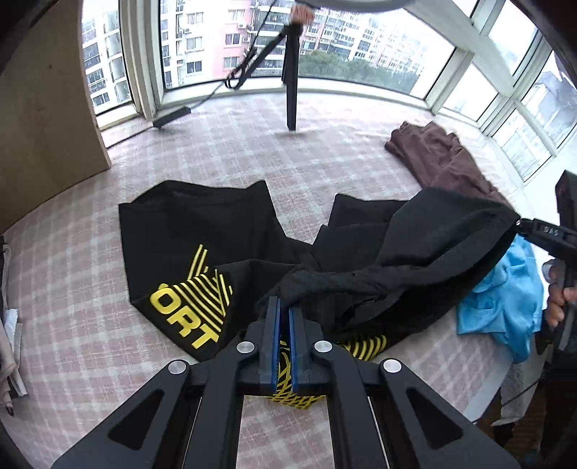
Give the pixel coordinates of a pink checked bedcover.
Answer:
[72, 281]

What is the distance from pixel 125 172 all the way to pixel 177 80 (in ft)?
0.793

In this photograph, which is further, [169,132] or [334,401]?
[169,132]

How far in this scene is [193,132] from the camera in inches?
11.86

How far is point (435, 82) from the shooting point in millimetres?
502

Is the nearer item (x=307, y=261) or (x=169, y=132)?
(x=307, y=261)

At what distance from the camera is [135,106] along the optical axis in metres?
0.286

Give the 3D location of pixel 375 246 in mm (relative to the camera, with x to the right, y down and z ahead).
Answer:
(101, 5, 230)

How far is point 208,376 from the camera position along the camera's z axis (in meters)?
0.059

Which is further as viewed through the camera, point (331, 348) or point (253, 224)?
point (253, 224)

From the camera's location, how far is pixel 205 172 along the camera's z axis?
10.63 inches

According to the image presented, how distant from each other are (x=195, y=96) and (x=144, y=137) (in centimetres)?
13.7

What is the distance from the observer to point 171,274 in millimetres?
204

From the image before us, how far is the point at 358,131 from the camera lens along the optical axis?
1.248 feet

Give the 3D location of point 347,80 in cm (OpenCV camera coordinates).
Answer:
(17.6, -45.8, 48.0)

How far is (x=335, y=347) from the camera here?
73mm

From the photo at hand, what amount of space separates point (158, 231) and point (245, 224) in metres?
0.101
